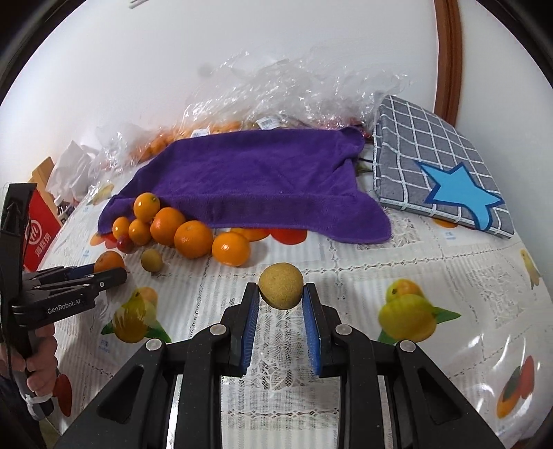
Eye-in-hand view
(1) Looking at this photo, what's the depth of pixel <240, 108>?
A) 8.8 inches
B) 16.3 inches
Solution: B) 16.3 inches
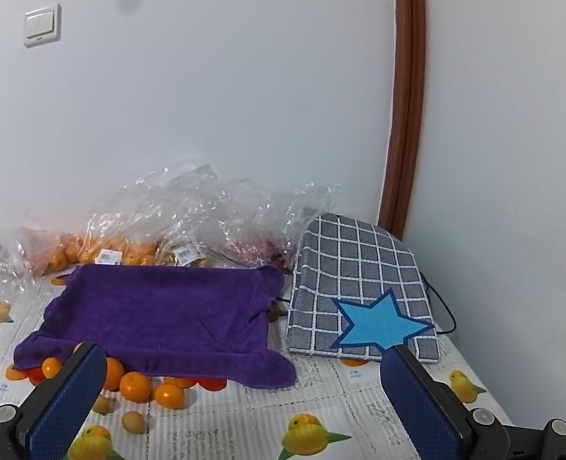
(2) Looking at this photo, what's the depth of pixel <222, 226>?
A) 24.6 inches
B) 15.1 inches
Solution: A) 24.6 inches
